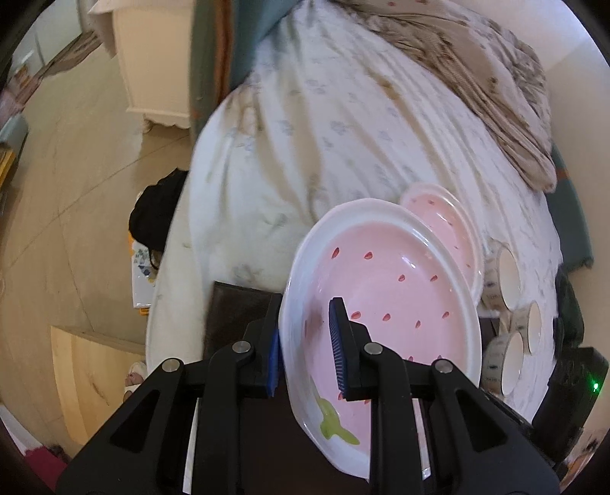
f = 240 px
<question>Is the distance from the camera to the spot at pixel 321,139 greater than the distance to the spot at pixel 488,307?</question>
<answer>No</answer>
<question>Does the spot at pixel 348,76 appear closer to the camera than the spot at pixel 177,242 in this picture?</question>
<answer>No</answer>
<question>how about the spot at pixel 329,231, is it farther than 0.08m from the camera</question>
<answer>Yes</answer>
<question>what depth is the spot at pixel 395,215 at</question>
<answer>0.167m</answer>
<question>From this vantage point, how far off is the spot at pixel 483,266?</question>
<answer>0.299m</answer>
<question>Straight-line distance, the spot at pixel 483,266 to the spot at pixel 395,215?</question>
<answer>0.262m</answer>
